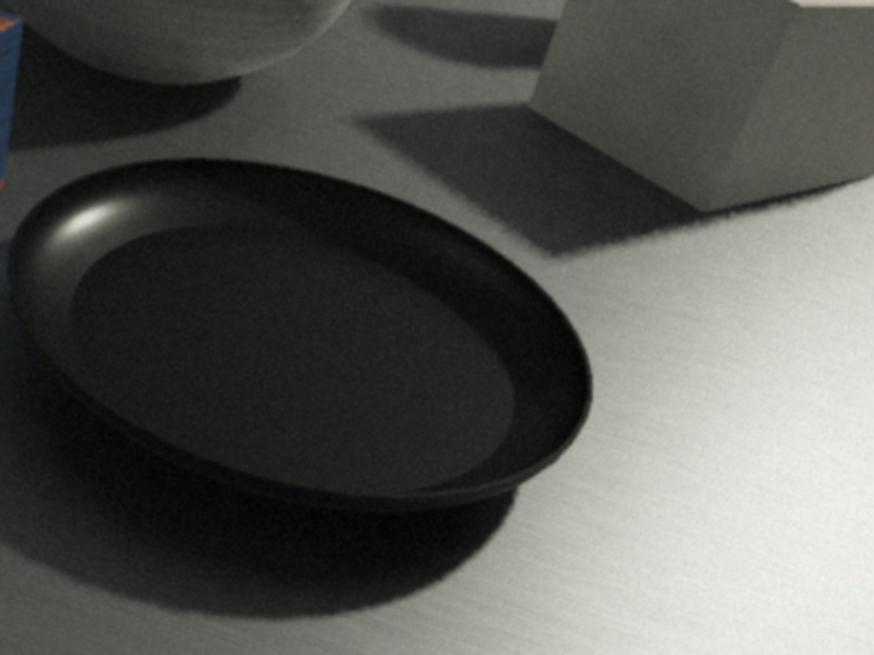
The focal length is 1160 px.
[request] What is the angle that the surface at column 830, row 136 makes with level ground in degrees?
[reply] 90
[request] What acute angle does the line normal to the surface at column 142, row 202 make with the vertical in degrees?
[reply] 35
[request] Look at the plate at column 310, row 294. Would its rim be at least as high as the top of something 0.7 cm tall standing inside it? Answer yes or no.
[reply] yes
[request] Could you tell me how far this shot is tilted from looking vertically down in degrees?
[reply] 60
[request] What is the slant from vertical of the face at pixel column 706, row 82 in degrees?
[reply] 0
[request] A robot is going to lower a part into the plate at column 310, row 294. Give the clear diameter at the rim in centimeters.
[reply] 14.2
